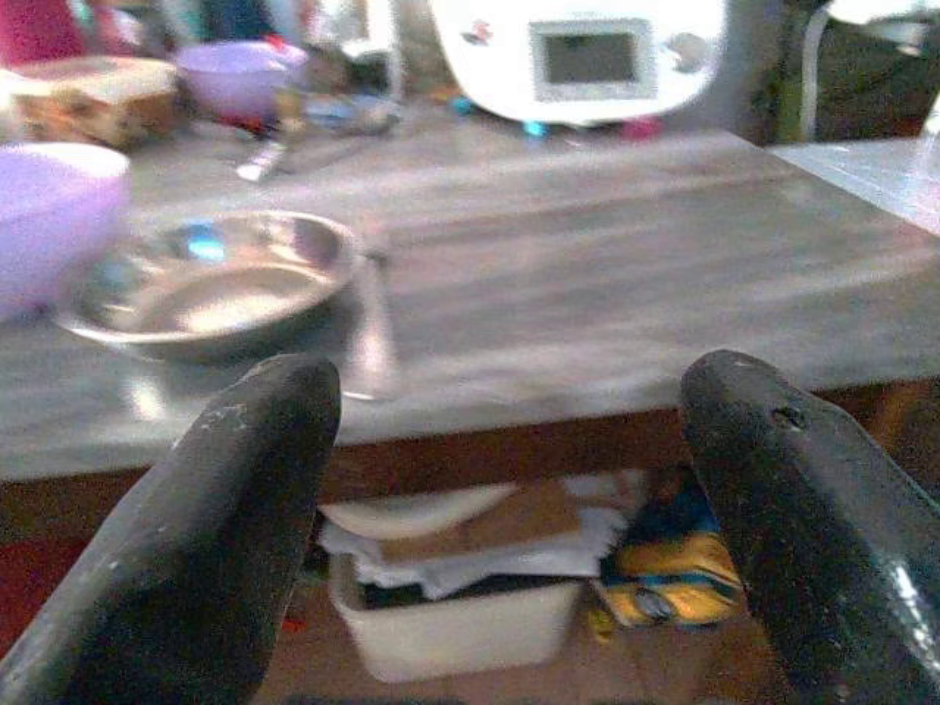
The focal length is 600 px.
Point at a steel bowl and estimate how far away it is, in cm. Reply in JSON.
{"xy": [207, 290], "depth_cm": 32.4}
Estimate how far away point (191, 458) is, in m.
0.065
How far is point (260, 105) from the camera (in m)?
0.615
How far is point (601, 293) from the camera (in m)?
0.323
